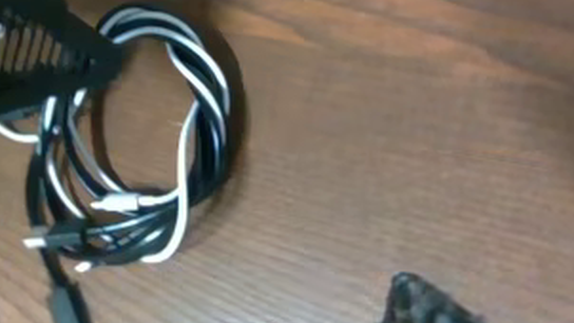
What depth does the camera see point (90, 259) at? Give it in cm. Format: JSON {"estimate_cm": 30.2}
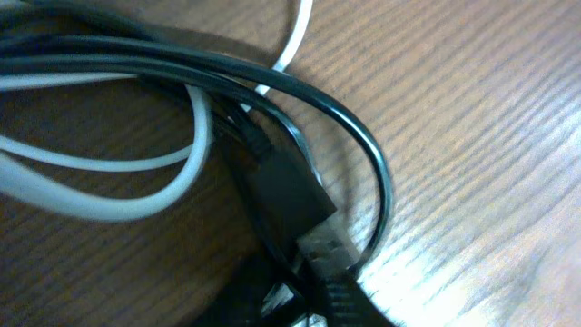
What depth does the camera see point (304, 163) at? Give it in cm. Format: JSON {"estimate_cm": 9.4}
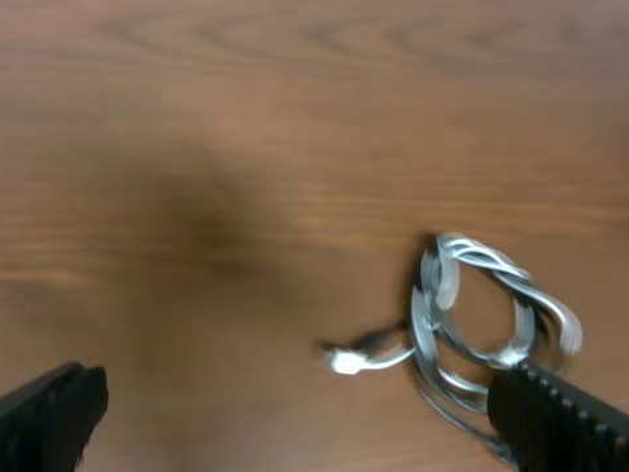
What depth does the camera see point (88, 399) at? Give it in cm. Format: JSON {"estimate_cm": 8.9}
